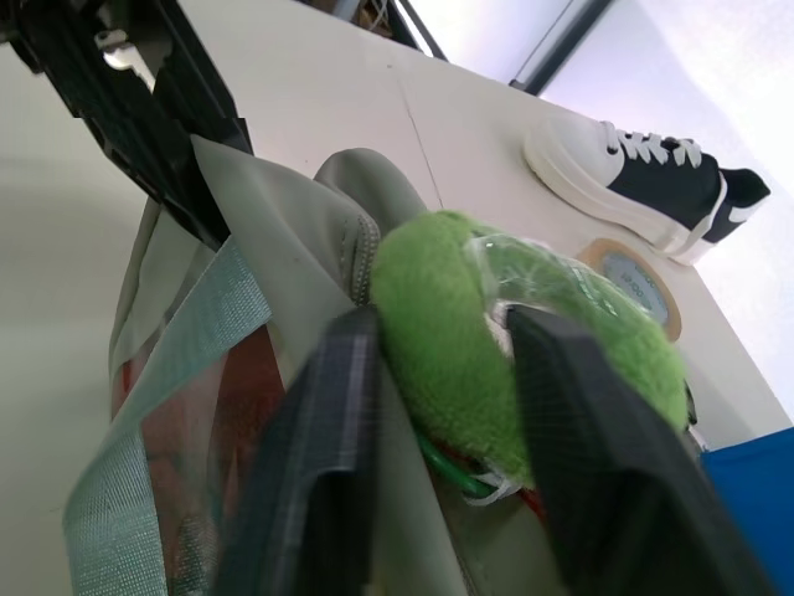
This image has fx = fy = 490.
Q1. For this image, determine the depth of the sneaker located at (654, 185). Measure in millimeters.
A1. Roughly 507 millimeters.

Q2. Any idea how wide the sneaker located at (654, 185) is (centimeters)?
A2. Somewhere near 10.0 centimeters.

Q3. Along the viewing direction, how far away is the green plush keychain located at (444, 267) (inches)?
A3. Its depth is about 3.8 inches.

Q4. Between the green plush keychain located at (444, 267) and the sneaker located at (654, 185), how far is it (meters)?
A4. I'd say 0.500 meters.

